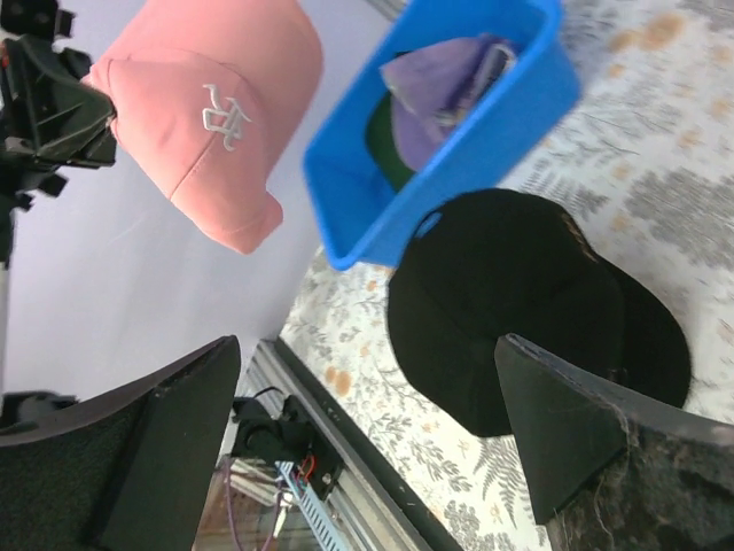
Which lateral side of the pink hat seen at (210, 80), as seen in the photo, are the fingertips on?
right

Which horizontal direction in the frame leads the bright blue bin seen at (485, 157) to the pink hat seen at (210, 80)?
left

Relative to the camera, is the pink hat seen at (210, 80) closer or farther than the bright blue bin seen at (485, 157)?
closer

